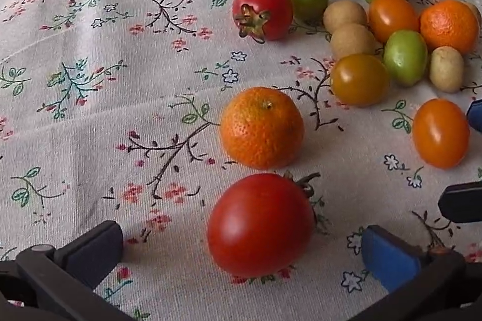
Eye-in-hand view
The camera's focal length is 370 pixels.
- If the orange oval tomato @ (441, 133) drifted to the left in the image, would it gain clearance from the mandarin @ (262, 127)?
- no
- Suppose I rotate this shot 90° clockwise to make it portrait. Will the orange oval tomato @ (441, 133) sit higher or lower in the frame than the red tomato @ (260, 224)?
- lower
